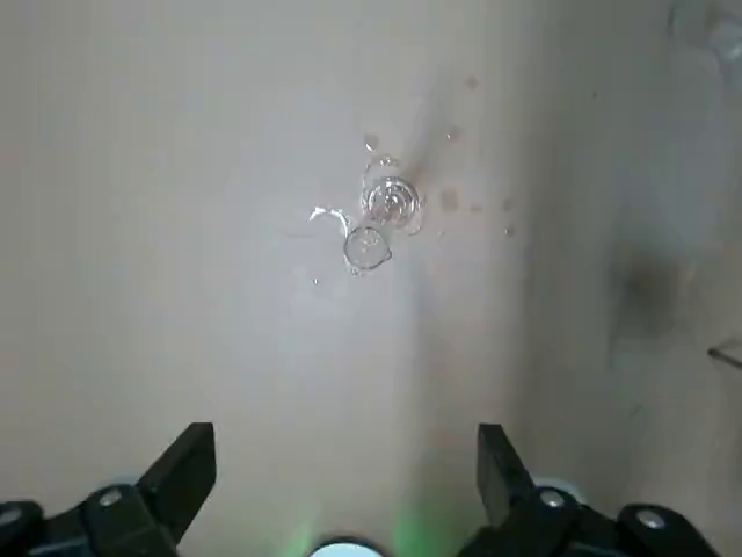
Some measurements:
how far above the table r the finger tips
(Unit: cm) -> 40.7 cm
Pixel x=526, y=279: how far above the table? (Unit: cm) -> 0.0 cm
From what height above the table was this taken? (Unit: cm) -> 53.8 cm
